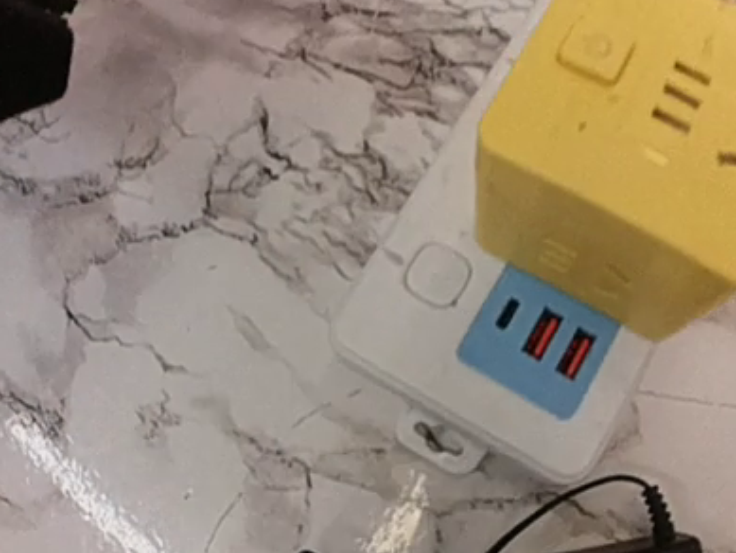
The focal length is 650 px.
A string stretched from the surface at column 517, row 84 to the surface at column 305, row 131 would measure 5 inches.
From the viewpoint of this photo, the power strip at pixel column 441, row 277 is 7 inches away.
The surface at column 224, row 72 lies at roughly 9 inches from the camera.
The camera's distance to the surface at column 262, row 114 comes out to 9 inches.
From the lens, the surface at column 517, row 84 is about 5 inches away.
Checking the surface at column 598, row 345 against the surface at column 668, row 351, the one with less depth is the surface at column 598, row 345.
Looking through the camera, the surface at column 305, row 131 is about 9 inches away.
